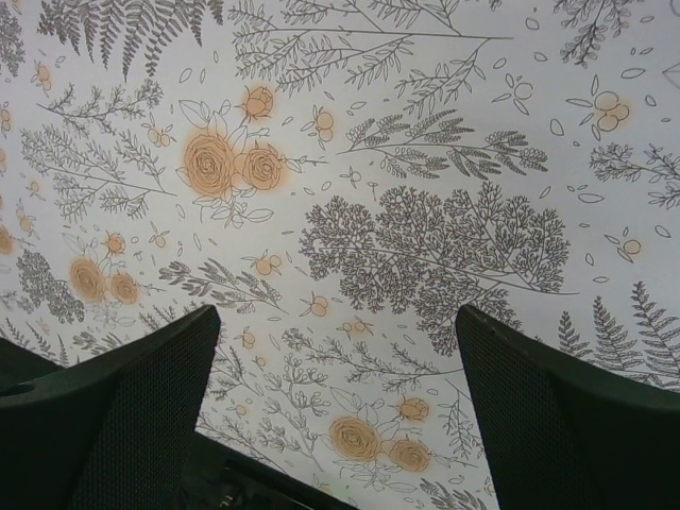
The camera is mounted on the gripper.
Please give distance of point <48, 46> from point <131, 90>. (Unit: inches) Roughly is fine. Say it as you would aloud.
Three inches
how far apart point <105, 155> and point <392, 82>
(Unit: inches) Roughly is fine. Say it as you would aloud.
Nine inches
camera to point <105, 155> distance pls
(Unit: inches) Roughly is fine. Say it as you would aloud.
Twelve inches
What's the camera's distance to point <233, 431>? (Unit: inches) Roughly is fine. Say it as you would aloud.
Fourteen inches
